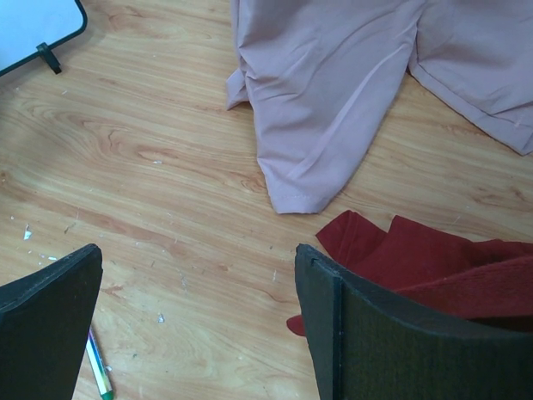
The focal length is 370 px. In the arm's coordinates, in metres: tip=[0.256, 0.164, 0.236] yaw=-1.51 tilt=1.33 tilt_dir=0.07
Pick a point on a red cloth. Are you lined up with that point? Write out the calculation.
Red cloth: pixel (498, 283)
Spot straight below the gripper: (216, 330)
Offset right in the picture ~ 0.081 m
Offset up in the picture ~ -0.026 m (measured parallel to the ground, though from here the point appears above the landing spot)
Picture right, in the arm's axes = (cos(yaw), sin(yaw)) = (cos(-1.51), sin(-1.51)) = (0.061, -0.998)
Picture up, in the arm's axes = (-sin(yaw), cos(yaw)) = (0.998, 0.061)
Move = offset right * picture right + offset up * picture up = 0.081 * (0.061, -0.998) + (-0.026) * (0.998, 0.061) = (-0.021, -0.082) m
Goal = tip + move = (0.256, 0.164) + (-0.021, -0.082) = (0.235, 0.082) m
Length of the move = sqrt((-0.021)**2 + (-0.082)**2) = 0.085 m
Lined up (within 0.02 m)? 0.085 >= 0.02, so no
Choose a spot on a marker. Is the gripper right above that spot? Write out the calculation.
Marker: pixel (93, 357)
Spot straight below the gripper: (216, 330)
Offset right in the picture ~ -0.111 m
Offset up in the picture ~ -0.024 m
Picture right, in the arm's axes = (cos(yaw), sin(yaw)) = (cos(-1.51), sin(-1.51)) = (0.061, -0.998)
Picture up, in the arm's axes = (-sin(yaw), cos(yaw)) = (0.998, 0.061)
Move = offset right * picture right + offset up * picture up = -0.111 * (0.061, -0.998) + (-0.024) * (0.998, 0.061) = (-0.031, 0.109) m
Goal = tip + move = (0.256, 0.164) + (-0.031, 0.109) = (0.225, 0.273) m
Length of the move = sqrt((-0.031)**2 + 0.109**2) = 0.113 m
Lined up (within 0.02 m)? 0.113 >= 0.02, so no
